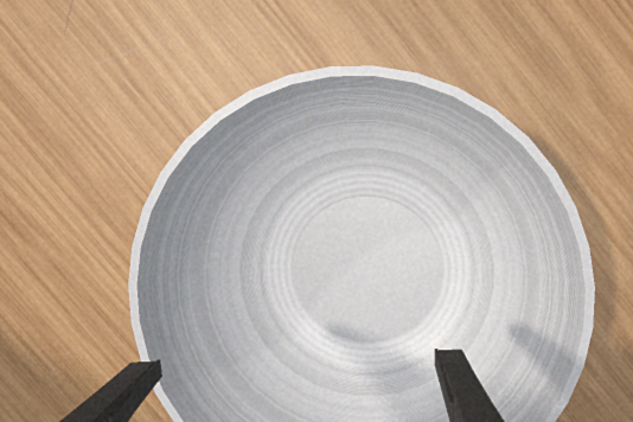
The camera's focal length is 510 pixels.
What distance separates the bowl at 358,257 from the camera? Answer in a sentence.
The bowl sits about 21.7 centimetres away.

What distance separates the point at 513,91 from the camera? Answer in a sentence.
The point at 513,91 sits about 20.8 centimetres away.

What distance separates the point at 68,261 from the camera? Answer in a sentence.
The point at 68,261 sits about 22.8 centimetres away.

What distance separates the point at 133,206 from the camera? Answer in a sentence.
The point at 133,206 sits about 22.3 centimetres away.

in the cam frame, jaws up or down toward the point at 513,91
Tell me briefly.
Up, in its own frame.

